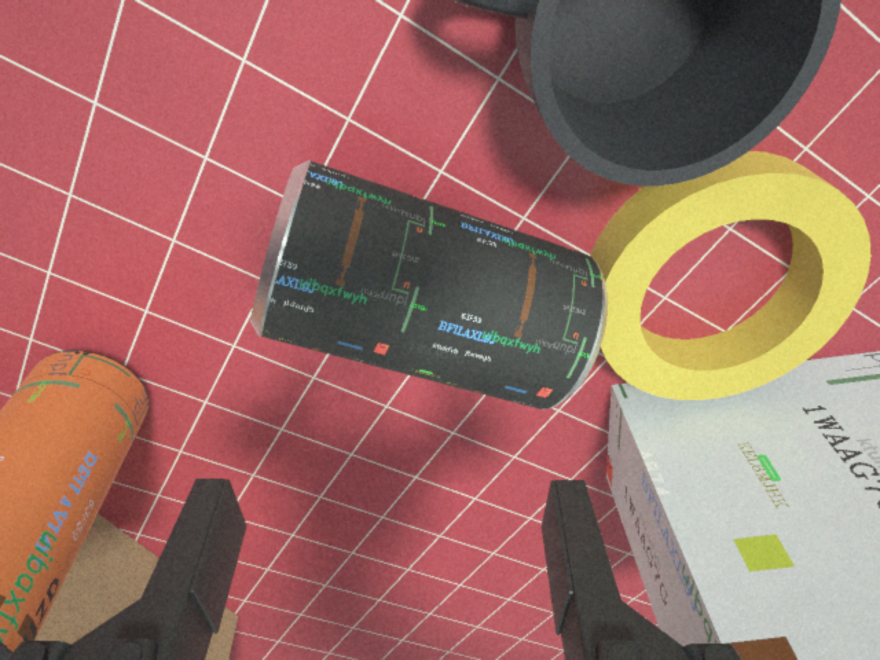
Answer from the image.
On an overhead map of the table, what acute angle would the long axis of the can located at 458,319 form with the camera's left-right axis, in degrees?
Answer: 21°
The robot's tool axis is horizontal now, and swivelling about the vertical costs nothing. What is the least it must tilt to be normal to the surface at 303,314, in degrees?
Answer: 85°
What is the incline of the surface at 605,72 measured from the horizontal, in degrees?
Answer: 0°
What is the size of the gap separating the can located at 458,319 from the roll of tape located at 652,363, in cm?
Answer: 0.7 cm
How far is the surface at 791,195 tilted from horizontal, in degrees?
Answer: 0°
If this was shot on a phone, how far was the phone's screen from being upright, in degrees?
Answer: 54°
